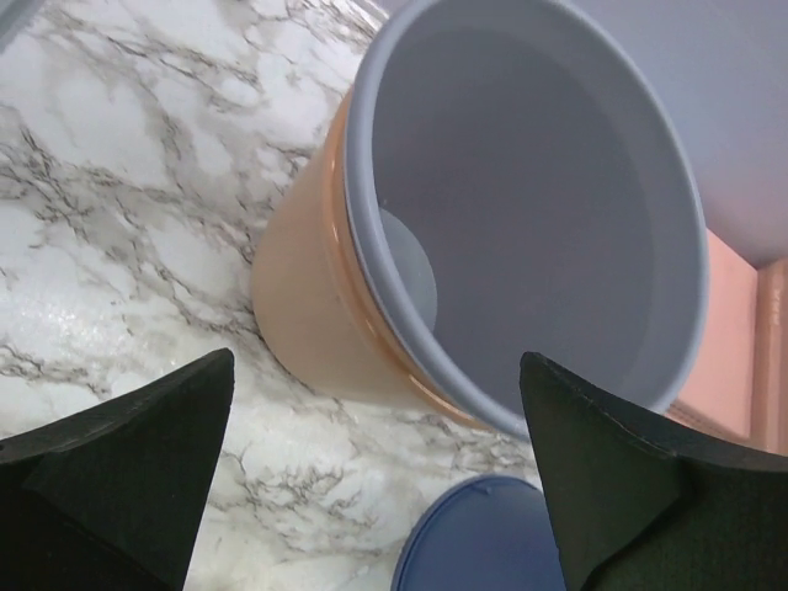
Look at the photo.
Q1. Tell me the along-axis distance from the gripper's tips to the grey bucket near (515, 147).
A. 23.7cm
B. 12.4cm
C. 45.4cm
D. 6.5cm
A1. A

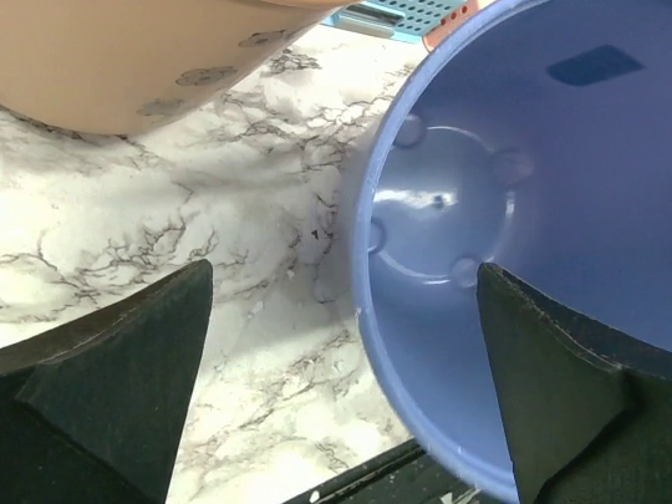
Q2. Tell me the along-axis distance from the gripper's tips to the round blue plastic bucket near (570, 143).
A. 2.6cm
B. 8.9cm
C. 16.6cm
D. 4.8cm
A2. C

